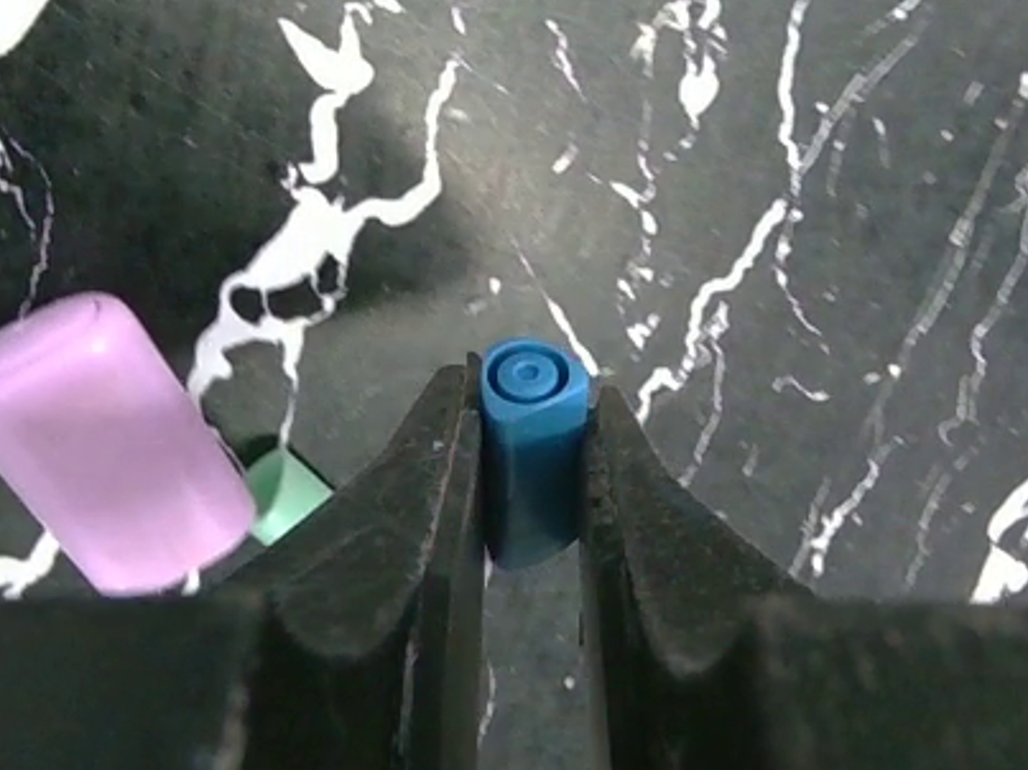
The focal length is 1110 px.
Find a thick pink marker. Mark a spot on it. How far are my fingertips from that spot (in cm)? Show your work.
Where the fingertips would meet: at (534, 410), depth ≈ 14.9 cm
Thick pink marker: at (77, 414), depth ≈ 13.3 cm
Ahead = object depth - fingertip depth = 13.3 - 14.9 = -1.6 cm
Right of the fingertips ≈ -5.5 cm
Down from the fingertips ≈ -0.1 cm
Total distance = √(ahead² + right² + down²) = √((-1.6)² + (-5.5)² + (-0.1)²) = 5.7 cm
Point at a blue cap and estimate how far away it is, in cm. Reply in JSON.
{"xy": [534, 386], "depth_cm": 12.8}
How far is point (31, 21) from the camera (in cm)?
12.8
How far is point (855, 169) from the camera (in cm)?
18.9
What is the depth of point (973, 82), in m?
0.191
